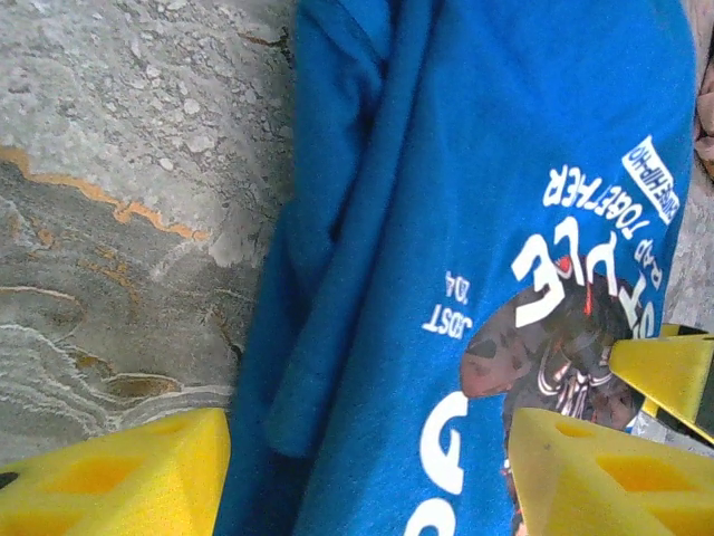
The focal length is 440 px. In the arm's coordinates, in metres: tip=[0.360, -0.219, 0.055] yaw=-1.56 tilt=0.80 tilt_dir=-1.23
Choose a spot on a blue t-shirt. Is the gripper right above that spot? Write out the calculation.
Blue t-shirt: at (502, 134)
Where the gripper would land: (321, 405)
Offset right in the image ≈ 0.063 m
Offset up in the image ≈ 0.064 m
Image right, in the arm's axes = (cos(yaw), sin(yaw)) = (cos(-1.56), sin(-1.56)) = (0.011, -1.000)
Image up, in the arm's axes = (-sin(yaw), cos(yaw)) = (1.000, 0.011)
Move = offset right × image right + offset up × image up = 0.063 × (0.011, -1.000) + 0.064 × (1.000, 0.011) = (0.065, -0.062) m
Goal = tip + move = (0.360, -0.219) + (0.065, -0.062) = (0.425, -0.281) m
Distance to move = √(0.065² + (-0.062)²) = 0.090 m
Lined up (within 0.02 m)? 0.090 ≥ 0.02, so no
